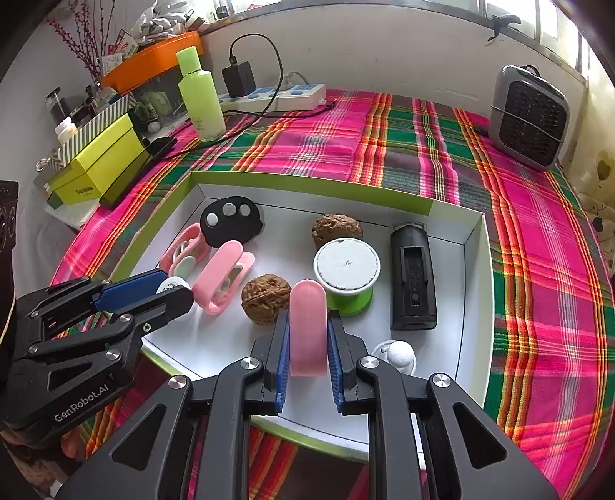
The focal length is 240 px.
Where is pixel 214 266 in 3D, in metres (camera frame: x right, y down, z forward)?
(-0.056, 0.005, 0.138)

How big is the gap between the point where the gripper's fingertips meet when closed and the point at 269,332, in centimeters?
2.5

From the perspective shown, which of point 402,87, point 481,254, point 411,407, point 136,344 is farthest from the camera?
point 402,87

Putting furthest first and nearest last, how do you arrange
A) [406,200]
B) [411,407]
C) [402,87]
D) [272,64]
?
[272,64] > [402,87] > [406,200] > [411,407]

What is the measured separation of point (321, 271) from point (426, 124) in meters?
0.289

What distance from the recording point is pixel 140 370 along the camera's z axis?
129mm

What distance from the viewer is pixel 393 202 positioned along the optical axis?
145 millimetres

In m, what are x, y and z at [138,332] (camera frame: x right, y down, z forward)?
(-0.085, 0.038, 0.094)

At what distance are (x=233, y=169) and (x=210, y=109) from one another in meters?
0.129

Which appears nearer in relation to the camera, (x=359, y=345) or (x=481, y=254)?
(x=359, y=345)

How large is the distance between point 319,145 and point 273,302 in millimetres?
187

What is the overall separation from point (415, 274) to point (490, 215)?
0.398ft

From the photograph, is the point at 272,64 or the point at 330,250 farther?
the point at 272,64

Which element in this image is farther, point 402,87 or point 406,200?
point 402,87

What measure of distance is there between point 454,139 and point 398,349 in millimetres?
285

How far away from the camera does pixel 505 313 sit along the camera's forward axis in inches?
4.52

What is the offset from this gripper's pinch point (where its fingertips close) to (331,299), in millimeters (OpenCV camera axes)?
(14, -13, 3)

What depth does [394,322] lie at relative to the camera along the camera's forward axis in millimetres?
116

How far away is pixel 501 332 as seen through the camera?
0.109 metres

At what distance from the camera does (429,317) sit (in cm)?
10.7

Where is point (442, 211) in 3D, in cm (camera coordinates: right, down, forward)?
(8.9, -3.0, 13.3)

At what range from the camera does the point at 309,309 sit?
0.109 meters

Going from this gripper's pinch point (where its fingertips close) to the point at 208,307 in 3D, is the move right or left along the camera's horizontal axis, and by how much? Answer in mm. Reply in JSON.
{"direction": "left", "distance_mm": 60}

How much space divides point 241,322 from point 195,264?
6.1 cm

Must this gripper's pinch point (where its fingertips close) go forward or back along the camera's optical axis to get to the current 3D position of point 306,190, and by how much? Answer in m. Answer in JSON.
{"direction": "forward", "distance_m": 0.037}

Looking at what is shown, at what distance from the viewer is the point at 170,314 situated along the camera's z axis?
0.119 metres

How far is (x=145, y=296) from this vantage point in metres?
0.137
